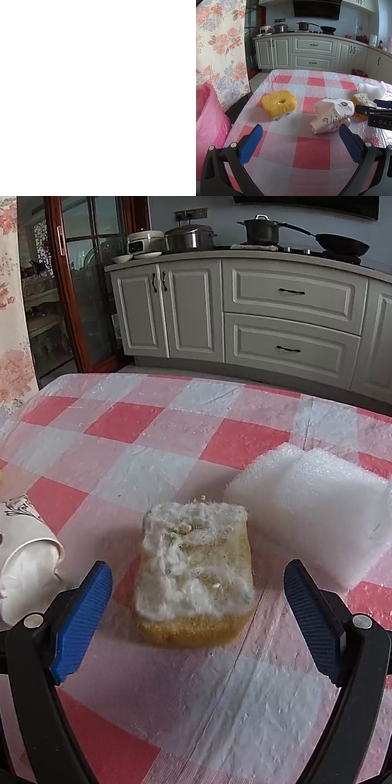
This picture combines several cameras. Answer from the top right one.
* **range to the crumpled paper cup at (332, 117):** 0.132 m
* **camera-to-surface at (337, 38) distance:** 1.124 m
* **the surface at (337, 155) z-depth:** 0.118 m
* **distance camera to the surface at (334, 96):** 0.235 m
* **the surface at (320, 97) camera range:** 0.234 m
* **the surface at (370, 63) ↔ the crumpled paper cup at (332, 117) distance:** 1.566 m
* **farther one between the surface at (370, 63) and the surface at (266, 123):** the surface at (370, 63)
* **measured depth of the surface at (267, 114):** 0.172 m
